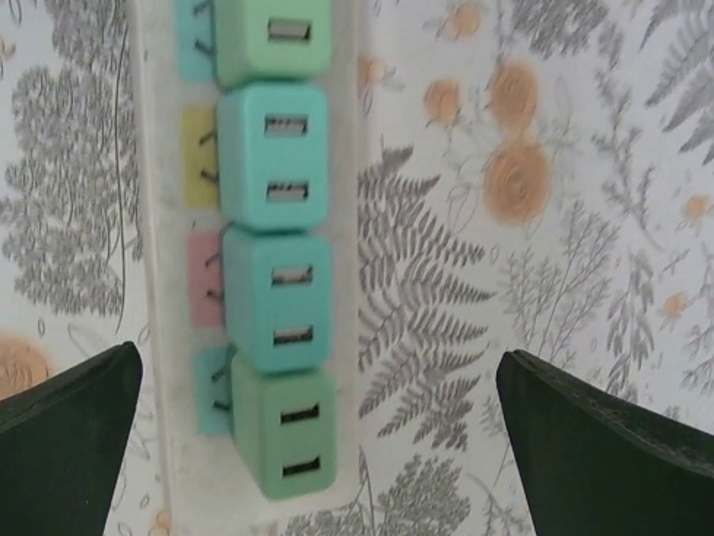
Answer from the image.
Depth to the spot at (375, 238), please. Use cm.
26 centimetres
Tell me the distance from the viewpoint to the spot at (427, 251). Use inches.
11 inches
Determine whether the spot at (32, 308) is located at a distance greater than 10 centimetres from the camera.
Yes
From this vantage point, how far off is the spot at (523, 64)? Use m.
0.28 metres
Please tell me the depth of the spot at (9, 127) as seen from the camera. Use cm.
19 centimetres
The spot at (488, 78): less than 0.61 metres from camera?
Yes
